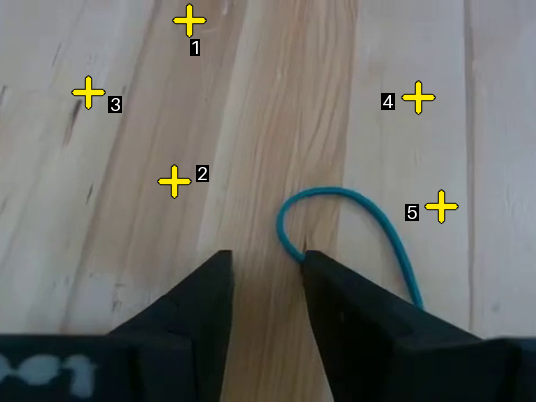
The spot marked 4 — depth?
approximately 14.1 centimeters

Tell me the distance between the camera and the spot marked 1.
approximately 13.7 centimeters

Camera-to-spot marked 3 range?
approximately 12.3 centimeters

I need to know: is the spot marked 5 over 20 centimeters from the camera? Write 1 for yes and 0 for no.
0

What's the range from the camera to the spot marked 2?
approximately 11.8 centimeters

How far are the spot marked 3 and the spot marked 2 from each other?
approximately 4.6 centimeters

